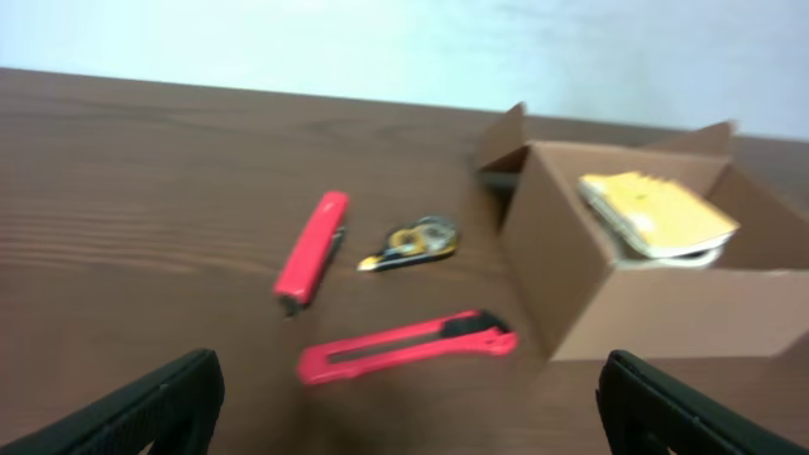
The gripper tips — how far from the box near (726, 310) in inches? -> ~10.5 in
